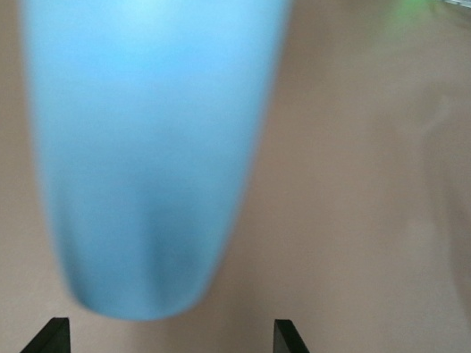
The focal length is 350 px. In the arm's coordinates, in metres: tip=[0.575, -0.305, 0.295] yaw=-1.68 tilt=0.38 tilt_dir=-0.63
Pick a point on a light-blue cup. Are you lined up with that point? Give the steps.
Light-blue cup: at (151, 69)
Where the gripper would land: (147, 298)
Offset right in the picture: about -0.006 m
Offset up in the picture: about 0.208 m
Picture right, in the arm's axes = (cos(yaw), sin(yaw)) = (cos(-1.68), sin(-1.68)) = (-0.109, -0.994)
Picture up, in the arm's axes = (-sin(yaw), cos(yaw)) = (0.994, -0.109)
Move = offset right * picture right + offset up * picture up = -0.006 * (-0.109, -0.994) + 0.208 * (0.994, -0.109) = (0.207, -0.017) m
Goal = tip + move = (0.575, -0.305) + (0.207, -0.017) = (0.782, -0.322) m
Length of the move = sqrt(0.207^2 + (-0.017)^2) = 0.208 m
Lined up (within 0.02 m)? 0.208 >= 0.02, so no
